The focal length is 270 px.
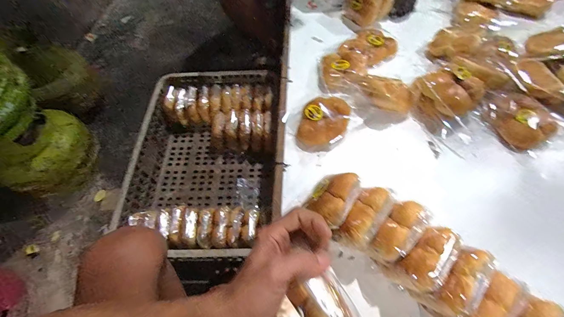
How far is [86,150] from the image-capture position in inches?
32.87

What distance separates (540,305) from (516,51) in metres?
0.66

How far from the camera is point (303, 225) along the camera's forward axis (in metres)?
0.28

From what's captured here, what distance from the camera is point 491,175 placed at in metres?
0.54

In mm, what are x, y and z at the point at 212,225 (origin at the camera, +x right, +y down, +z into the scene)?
(-180, 175, 696)

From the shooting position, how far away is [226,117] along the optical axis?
882mm

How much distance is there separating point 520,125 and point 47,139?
117.0 centimetres

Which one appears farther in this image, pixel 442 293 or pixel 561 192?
pixel 561 192

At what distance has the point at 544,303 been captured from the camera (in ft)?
1.08

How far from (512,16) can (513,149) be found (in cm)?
50.1

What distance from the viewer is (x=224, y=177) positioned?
0.90m

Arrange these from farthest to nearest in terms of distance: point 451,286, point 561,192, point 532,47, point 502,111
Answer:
1. point 532,47
2. point 502,111
3. point 561,192
4. point 451,286

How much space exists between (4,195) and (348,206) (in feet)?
3.30

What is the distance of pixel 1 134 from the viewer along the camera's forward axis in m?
0.68

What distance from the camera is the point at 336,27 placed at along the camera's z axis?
785 mm

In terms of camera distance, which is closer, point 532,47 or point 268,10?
point 532,47

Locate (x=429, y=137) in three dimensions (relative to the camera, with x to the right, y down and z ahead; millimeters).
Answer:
(322, -47, 583)

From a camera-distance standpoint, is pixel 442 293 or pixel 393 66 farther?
pixel 393 66

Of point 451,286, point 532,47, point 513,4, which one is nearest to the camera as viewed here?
point 451,286

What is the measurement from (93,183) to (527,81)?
4.116ft

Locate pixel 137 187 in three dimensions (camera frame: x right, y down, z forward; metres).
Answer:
(-0.432, 0.087, 0.798)

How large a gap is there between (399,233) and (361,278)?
0.392 ft

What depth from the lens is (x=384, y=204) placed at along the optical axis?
414 mm
